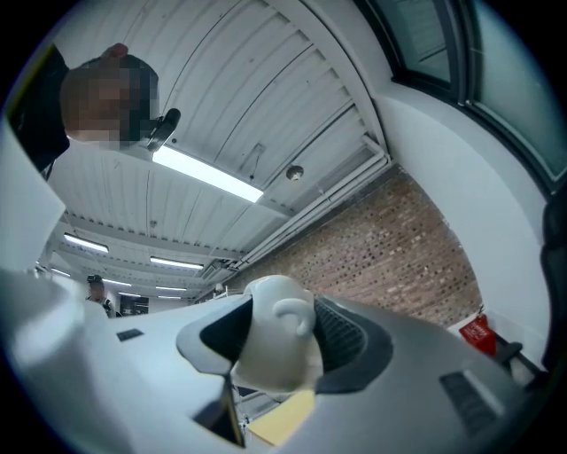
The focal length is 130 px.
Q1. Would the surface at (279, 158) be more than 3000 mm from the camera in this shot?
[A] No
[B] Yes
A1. A

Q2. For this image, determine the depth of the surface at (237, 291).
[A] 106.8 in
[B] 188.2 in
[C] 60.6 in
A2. A

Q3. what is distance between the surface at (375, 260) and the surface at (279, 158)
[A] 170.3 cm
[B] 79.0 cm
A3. A

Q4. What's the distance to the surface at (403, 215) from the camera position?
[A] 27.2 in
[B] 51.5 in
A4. B

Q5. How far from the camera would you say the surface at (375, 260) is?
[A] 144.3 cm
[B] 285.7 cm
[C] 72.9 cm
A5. A

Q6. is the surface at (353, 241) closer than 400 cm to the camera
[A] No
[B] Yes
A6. B

